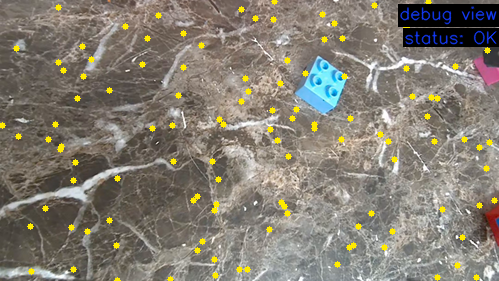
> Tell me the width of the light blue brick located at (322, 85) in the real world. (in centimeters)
3.7cm
